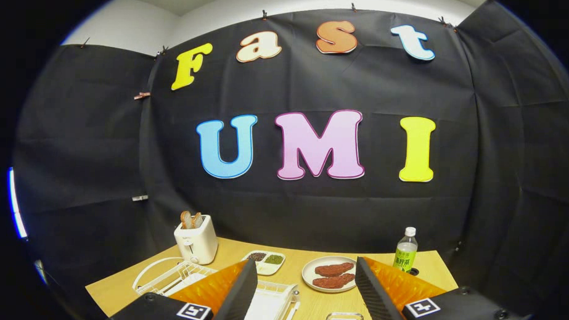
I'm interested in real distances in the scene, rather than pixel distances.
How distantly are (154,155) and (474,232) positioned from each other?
173.4 centimetres

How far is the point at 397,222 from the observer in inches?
27.38

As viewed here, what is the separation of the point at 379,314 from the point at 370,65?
909 millimetres

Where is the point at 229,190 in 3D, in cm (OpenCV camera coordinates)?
(-25.4, 15.5, 88.3)

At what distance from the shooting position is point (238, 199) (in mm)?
871

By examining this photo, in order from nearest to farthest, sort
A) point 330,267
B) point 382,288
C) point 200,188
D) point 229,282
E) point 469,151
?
1. point 382,288
2. point 229,282
3. point 330,267
4. point 469,151
5. point 200,188

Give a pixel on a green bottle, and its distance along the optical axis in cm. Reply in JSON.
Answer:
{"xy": [405, 250], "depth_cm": 40.6}

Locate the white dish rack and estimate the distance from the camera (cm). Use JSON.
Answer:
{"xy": [268, 314], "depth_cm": 35.6}

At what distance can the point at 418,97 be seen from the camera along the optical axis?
67.0cm

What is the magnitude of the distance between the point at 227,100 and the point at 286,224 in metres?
0.691

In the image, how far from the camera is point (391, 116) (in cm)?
70.3

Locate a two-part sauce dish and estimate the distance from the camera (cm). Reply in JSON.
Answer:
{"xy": [265, 261], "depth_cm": 62.1}

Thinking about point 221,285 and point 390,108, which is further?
point 390,108

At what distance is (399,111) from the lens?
695 mm

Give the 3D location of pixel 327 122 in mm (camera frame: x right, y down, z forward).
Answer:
(164, -171, 764)

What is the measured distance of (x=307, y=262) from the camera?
0.616 m

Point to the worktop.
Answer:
(302, 261)

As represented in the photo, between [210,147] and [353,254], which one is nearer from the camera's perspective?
[353,254]

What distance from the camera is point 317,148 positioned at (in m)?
0.774

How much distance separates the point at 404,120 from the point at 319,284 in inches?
29.14

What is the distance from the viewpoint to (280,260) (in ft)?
2.059

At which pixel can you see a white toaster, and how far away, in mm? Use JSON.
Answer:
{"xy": [196, 240], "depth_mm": 602}
